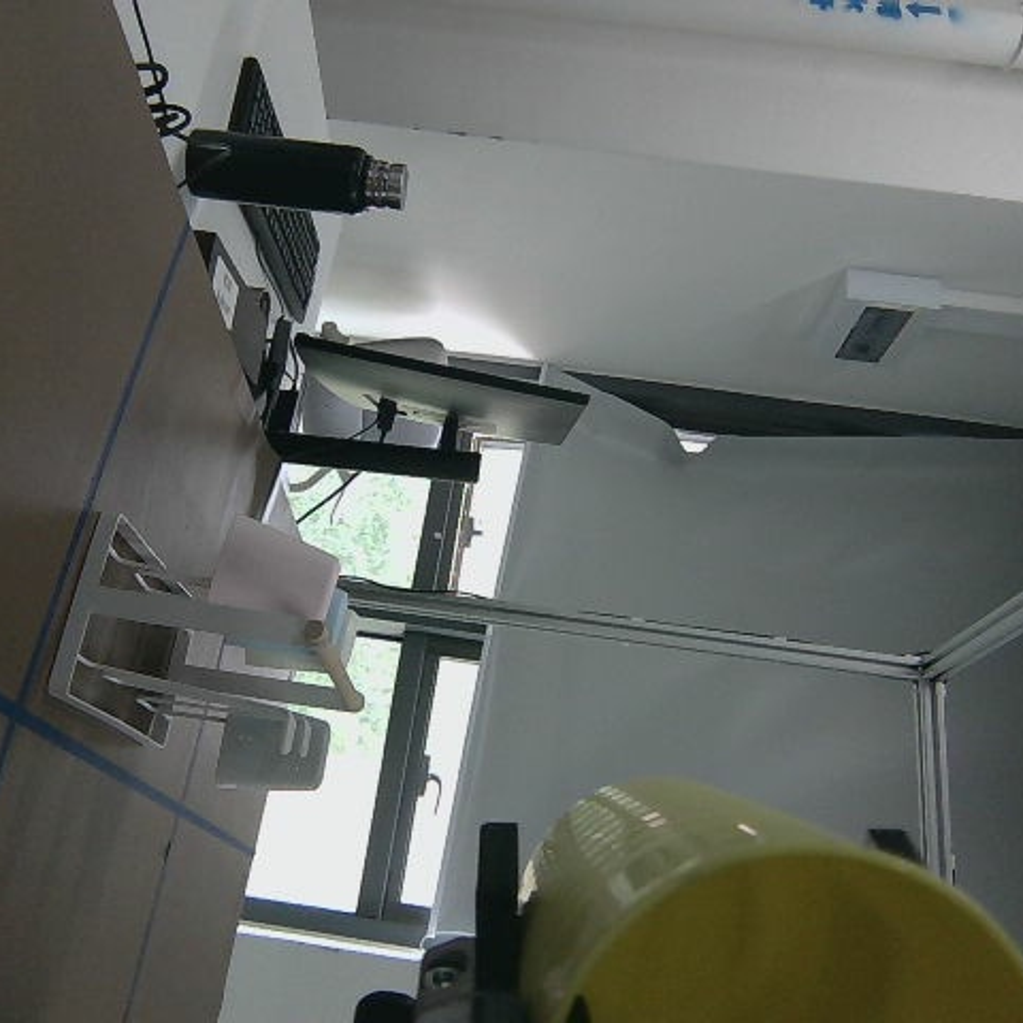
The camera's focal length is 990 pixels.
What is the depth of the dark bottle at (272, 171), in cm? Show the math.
Physical size ≈ 22.8 cm
Edges: (187, 162), (405, 185)
Apparent size = √((405 - 187)² + (185 - 162)²) = 219 px
Distance = focal length · physical size / apparent size = 990 · 22.8 / 219 = 103.1 cm
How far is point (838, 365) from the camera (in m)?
2.90
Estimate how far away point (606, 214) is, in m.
2.46
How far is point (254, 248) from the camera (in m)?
1.30
